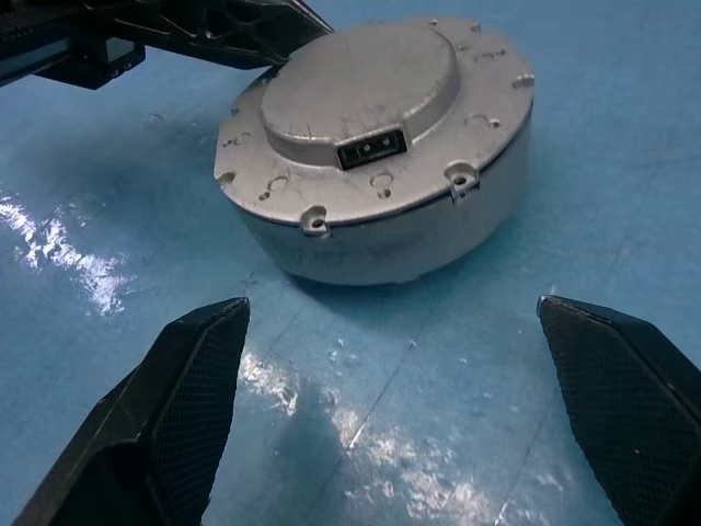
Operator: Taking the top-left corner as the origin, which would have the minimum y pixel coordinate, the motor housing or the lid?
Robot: the lid
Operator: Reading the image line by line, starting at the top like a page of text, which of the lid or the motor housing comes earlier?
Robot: the lid
